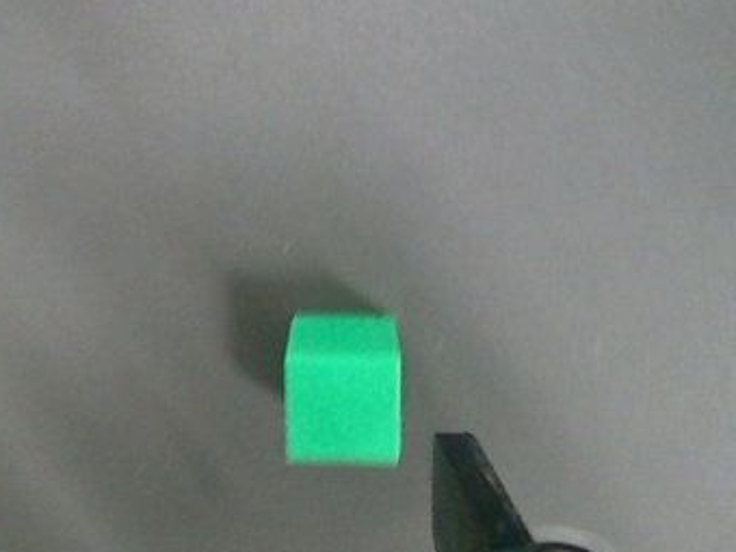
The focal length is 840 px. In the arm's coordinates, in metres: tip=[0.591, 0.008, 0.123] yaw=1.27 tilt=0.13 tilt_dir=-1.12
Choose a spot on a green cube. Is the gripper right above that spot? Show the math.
Green cube: pixel (345, 353)
Spot straight below the gripper: (260, 303)
Error right in the image ≈ 0.028 m
Error up in the image ≈ -0.006 m
Image right, in the arm's axes = (cos(yaw), sin(yaw)) = (cos(1.27), sin(1.27)) = (0.296, 0.955)
Image up, in the arm's axes = (-sin(yaw), cos(yaw)) = (-0.955, 0.296)
Move = error right * image right + error up * image up = 0.028 * (0.296, 0.955) + (-0.006) * (-0.955, 0.296) = (0.014, 0.025) m
New position = tip + move = (0.591, 0.008) + (0.014, 0.025) = (0.605, 0.033) m
Length of the move = sqrt(0.014^2 + 0.025^2) = 0.029 m
Lined up (within 0.02 m)? 0.029 >= 0.02, so no
